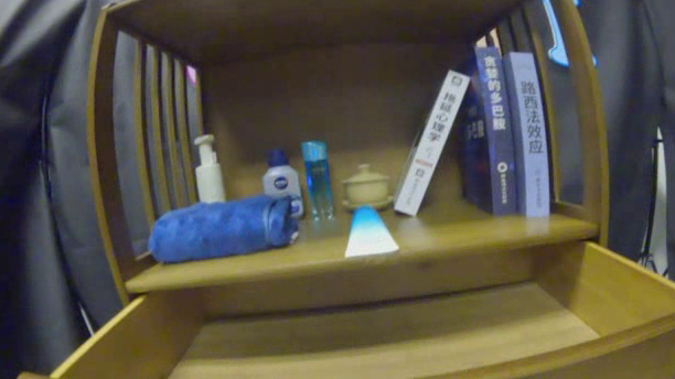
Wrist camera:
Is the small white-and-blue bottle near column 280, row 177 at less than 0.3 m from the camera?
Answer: No.
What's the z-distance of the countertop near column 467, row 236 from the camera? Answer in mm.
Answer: 352
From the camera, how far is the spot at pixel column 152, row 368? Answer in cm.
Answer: 30.0
